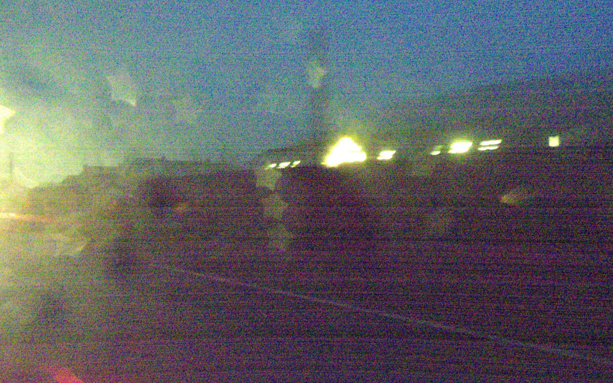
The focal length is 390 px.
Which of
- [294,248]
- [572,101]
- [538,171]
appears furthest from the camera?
[294,248]

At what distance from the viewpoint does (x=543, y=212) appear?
581 centimetres

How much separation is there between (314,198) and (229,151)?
179 ft

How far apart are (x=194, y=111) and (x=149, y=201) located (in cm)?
1165

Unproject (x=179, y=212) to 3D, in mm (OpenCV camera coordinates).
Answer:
(-4003, 630, 12284)

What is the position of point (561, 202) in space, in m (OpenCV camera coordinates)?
(3.64, 0.15, 5.66)

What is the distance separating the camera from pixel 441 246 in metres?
5.67

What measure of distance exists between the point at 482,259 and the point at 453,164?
1.84 meters

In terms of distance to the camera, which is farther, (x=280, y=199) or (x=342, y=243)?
(x=280, y=199)

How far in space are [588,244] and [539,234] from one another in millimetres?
595

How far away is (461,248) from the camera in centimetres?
553

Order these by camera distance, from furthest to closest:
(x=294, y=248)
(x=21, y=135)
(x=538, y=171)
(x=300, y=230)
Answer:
(x=300, y=230)
(x=294, y=248)
(x=538, y=171)
(x=21, y=135)

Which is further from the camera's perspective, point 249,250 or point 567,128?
point 249,250

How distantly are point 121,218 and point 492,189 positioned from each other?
43.9 ft

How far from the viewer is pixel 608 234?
525 centimetres

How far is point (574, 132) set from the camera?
5529mm

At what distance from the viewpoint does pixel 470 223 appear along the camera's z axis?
646 centimetres

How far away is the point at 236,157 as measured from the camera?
61.8 m

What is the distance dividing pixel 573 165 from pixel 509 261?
5.52ft

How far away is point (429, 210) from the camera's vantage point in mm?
6939

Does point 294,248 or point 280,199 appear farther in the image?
point 280,199

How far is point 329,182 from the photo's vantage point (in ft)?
27.5

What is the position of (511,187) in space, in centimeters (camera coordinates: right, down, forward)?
(314, -6, 604)
